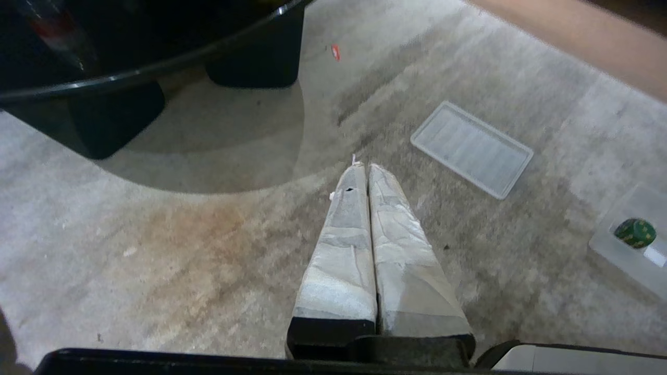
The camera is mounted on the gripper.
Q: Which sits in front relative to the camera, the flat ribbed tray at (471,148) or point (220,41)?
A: Point (220,41)
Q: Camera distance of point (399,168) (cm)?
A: 83cm
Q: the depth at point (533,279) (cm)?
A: 71cm
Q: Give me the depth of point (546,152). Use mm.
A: 864mm
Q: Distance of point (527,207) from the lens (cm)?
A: 79cm
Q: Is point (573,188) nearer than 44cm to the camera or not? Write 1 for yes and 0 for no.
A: 0
